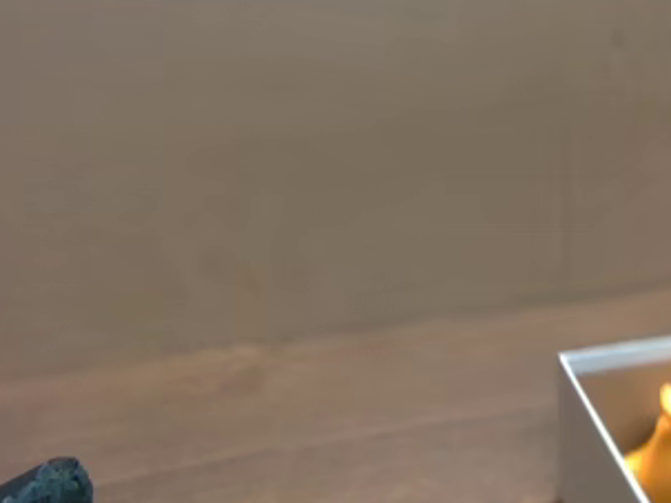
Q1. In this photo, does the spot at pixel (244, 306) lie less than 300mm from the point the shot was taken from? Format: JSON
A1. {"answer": false}

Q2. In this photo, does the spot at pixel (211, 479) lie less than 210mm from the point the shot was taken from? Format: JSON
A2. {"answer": false}

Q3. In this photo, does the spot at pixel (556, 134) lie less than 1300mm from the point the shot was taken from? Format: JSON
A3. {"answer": true}

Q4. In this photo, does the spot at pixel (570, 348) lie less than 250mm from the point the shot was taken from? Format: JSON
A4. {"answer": false}

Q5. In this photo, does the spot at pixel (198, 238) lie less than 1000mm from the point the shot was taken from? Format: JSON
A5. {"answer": true}

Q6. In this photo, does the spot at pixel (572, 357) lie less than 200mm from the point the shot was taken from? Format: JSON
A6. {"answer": false}

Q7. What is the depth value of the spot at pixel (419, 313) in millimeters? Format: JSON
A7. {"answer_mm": 666}

